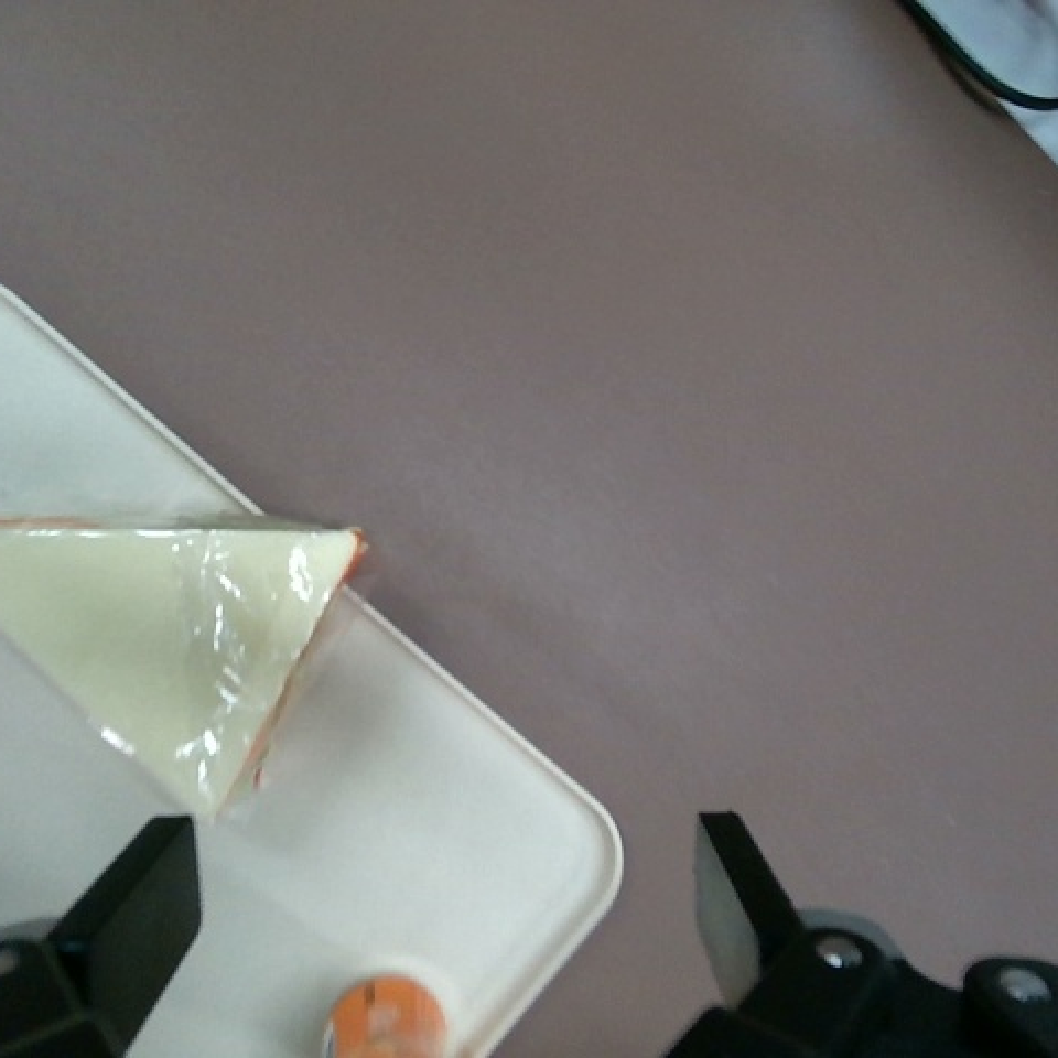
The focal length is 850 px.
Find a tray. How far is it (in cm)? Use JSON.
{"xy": [455, 752], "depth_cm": 36.2}
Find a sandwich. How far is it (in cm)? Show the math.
Pixel: (157, 640)
Endpoints: (137, 519), (137, 761)
Apparent size = 761 - 519 = 242 px
Real size ~ 8.9 cm
Depth = focal length * real size / apparent size = 850 * 8.9 / 242 = 31.3 cm
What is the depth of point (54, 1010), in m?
0.085
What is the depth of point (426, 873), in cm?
35.9
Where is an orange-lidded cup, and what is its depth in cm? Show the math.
Pixel: (389, 1023)
Endpoints: (331, 1016), (444, 1016)
Apparent size = 444 - 331 = 113 px
Real size ~ 4.6 cm
Depth = focal length * real size / apparent size = 850 * 4.6 / 113 = 34.6 cm
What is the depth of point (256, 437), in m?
0.353
